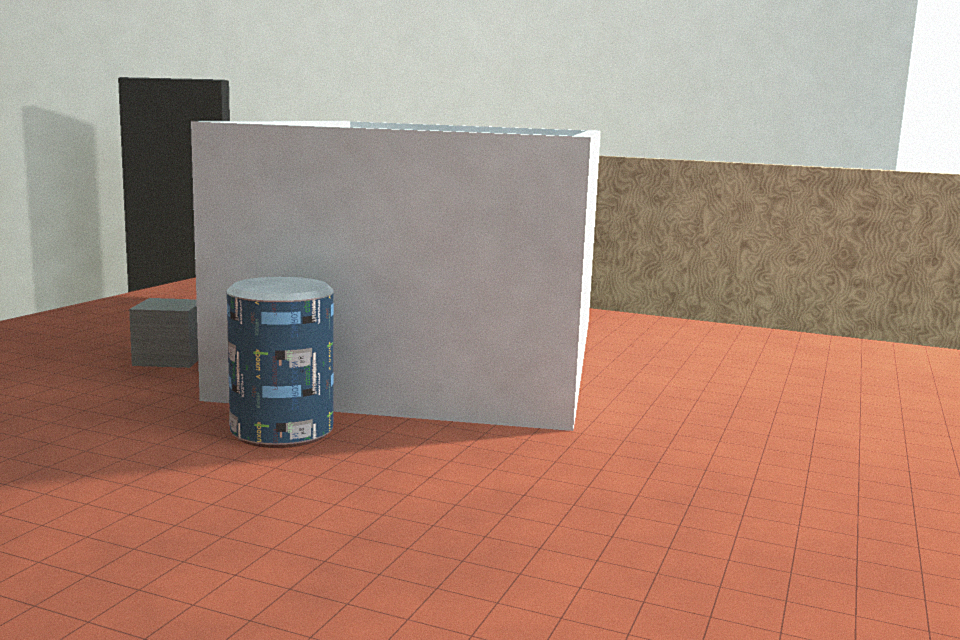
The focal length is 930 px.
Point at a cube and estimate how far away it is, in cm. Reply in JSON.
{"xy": [164, 333], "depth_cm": 83.2}
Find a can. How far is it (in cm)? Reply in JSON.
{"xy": [280, 361], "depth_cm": 63.2}
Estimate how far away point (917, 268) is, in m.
1.158
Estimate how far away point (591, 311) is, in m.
1.149
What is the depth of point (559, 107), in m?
4.546
